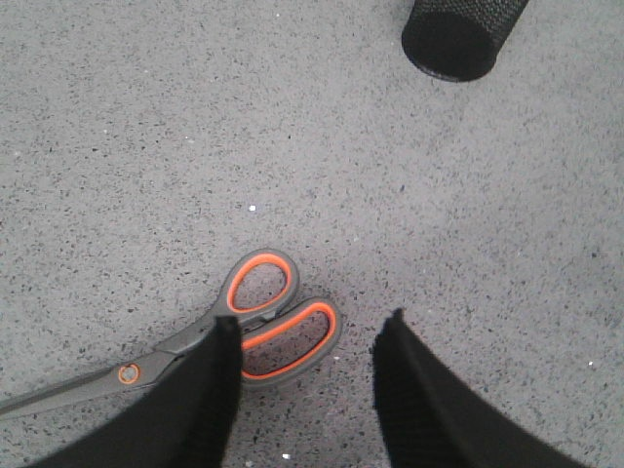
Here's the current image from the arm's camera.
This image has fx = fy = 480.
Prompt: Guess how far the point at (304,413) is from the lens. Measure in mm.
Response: roughly 266 millimetres

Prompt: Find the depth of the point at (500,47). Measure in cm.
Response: roughly 40.3 centimetres

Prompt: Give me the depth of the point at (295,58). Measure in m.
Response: roughly 0.389 metres

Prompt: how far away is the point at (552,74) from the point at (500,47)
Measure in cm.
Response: roughly 5.3 centimetres

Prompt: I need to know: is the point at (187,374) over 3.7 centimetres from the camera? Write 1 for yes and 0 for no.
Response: 1

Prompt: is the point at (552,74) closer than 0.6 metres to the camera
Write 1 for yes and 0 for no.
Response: 1

